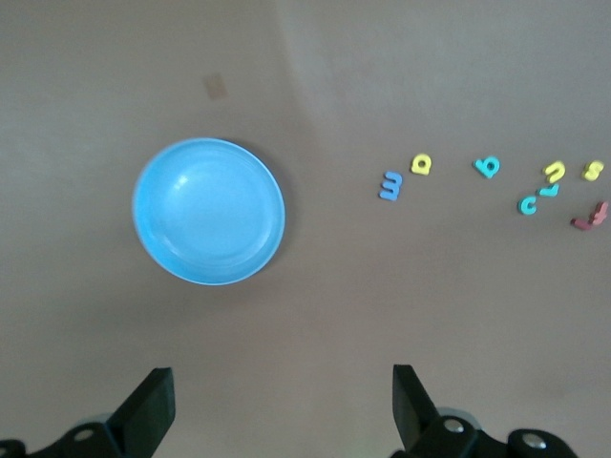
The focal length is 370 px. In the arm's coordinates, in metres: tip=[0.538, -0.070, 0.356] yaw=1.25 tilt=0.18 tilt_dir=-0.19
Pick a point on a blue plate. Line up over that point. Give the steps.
Blue plate: at (208, 204)
Spot straight below the gripper: (294, 209)
Gap right in the image ≈ -0.117 m
Gap up in the image ≈ 0.011 m
Image right, in the arm's axes = (cos(yaw), sin(yaw)) = (cos(1.25), sin(1.25)) = (0.315, 0.949)
Image up, in the arm's axes = (-sin(yaw), cos(yaw)) = (-0.949, 0.315)
Move = gap right × image right + gap up × image up = -0.117 × (0.315, 0.949) + 0.011 × (-0.949, 0.315) = (-0.047, -0.108) m
Target = tip + move = (0.538, -0.070) + (-0.047, -0.108) = (0.491, -0.178) m
Length of the move = √((-0.047)² + (-0.108)²) = 0.118 m
Lined up before the move (within 0.02 m)? 0.118 ≥ 0.02, so no
